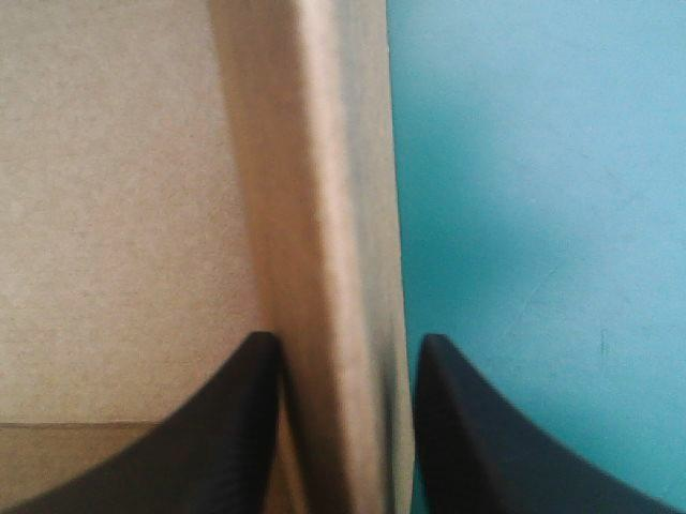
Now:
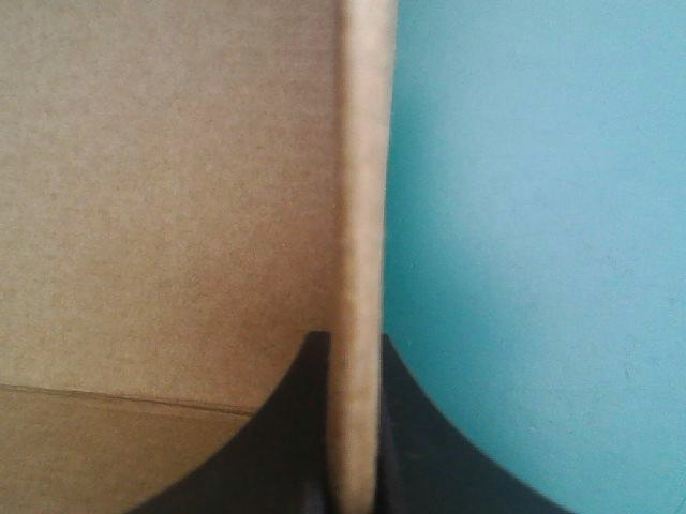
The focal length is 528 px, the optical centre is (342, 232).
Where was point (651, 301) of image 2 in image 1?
[646, 245]
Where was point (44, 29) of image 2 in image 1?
out of view
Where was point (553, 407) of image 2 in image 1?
hidden
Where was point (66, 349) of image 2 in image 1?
out of view
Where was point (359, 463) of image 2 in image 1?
moved
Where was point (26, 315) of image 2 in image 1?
out of view
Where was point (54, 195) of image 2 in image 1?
out of view
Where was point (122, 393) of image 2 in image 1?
out of view
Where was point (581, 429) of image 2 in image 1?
hidden
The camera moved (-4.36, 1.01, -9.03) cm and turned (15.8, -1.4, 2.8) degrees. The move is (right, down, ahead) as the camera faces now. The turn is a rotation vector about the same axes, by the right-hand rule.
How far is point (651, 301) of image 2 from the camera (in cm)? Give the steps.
In image 1: (646, 245)
Lens distortion: small
Without the rotation = (646, 245) rotated by (-15.8, 1.4, -2.8) degrees = (681, 380)
Shift in y = 380 - 301 = 79 px
Pixels from centre = 380 - 232 = 148 px
Depth = (focal length · move down - pixels from centre · move ahead) / shift = (528 · 1.01 - 148 · (-9.03)) / 79 = (533.28 - (-1336.44)) / 79 = 1869.72 / 79 = 23.7 cm
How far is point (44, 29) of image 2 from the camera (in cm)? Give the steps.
In image 1: out of view, so can't triangulate
Estimated depth ≈ 16.6 cm
